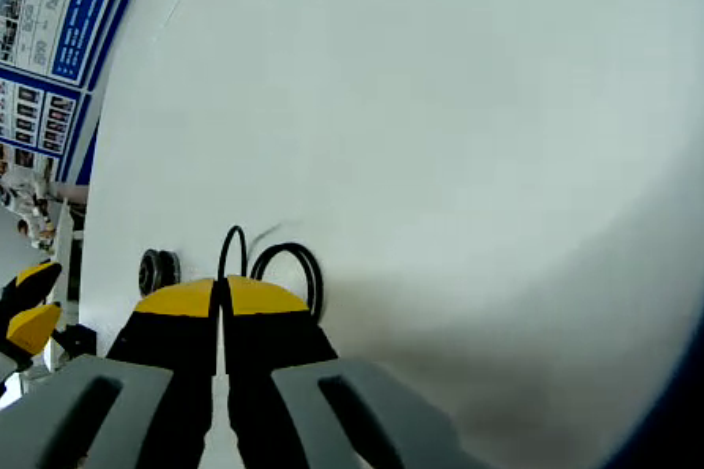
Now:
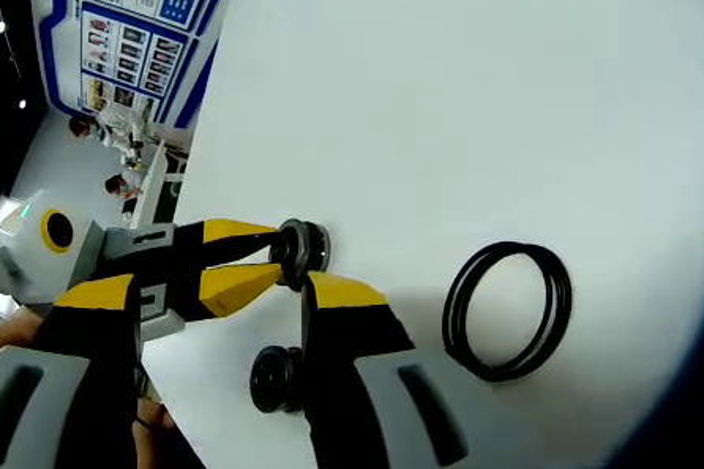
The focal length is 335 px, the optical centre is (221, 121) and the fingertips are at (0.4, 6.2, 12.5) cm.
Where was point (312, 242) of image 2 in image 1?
[164, 266]
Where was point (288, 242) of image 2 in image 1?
[147, 268]
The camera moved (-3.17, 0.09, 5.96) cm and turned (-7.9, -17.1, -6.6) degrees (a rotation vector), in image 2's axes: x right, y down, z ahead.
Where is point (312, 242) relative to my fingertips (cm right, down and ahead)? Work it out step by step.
In image 1: (164, 266)
Lens distortion: too large to triangulate
Depth ≈ 17.1 cm
Right of the camera ≈ 5.0 cm
Down from the camera ≈ 6.7 cm
Offset = (right, down, depth) − fingertips = (5.0, 6.7, 17.1) − (0.4, 6.2, 12.5) = (4.6, 0.5, 4.6) cm
Would the fingertips close on that exact spot? no
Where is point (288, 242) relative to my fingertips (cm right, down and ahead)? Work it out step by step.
In image 1: (147, 268)
Lens distortion: too large to triangulate
Depth ≈ 18.2 cm
Right of the camera ≈ 3.9 cm
Down from the camera ≈ 7.0 cm
Offset = (right, down, depth) − fingertips = (3.9, 7.0, 18.2) − (0.4, 6.2, 12.5) = (3.5, 0.8, 5.7) cm
Would the fingertips close on that exact spot? no
